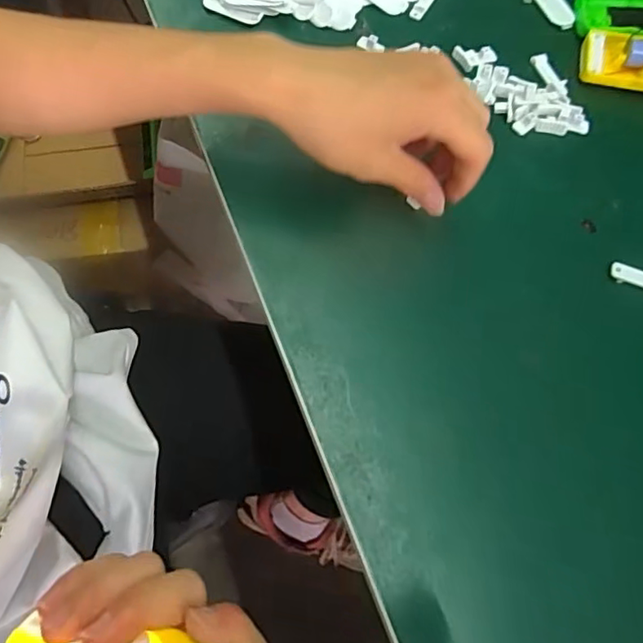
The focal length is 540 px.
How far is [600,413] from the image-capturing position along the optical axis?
1.274ft

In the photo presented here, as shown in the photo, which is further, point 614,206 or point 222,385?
point 222,385

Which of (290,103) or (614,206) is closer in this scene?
(290,103)

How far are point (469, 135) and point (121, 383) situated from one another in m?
0.287

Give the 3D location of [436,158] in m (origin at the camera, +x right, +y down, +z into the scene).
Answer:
(0.067, -0.102, 0.332)

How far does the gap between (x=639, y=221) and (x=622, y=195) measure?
0.019 metres

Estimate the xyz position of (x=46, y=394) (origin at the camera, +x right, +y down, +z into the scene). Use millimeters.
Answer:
(-157, 39, 301)

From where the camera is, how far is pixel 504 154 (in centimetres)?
38.8

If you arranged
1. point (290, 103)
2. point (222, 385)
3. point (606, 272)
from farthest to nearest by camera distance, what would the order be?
point (222, 385), point (606, 272), point (290, 103)

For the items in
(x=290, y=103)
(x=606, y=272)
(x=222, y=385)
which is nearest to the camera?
(x=290, y=103)

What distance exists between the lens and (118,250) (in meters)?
0.859

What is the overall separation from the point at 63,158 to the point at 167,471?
24.84 inches

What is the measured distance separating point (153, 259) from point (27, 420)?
1.973 feet

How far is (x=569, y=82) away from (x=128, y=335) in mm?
383

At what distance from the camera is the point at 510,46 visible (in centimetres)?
41.2

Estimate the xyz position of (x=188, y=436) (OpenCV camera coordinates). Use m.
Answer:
(-0.132, 0.103, 0.533)

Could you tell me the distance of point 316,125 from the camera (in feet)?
0.894

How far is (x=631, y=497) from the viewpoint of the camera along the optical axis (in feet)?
1.235

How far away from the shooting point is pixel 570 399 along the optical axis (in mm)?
396

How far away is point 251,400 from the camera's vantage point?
0.545 m

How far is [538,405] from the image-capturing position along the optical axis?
15.88 inches

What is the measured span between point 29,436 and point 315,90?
237mm
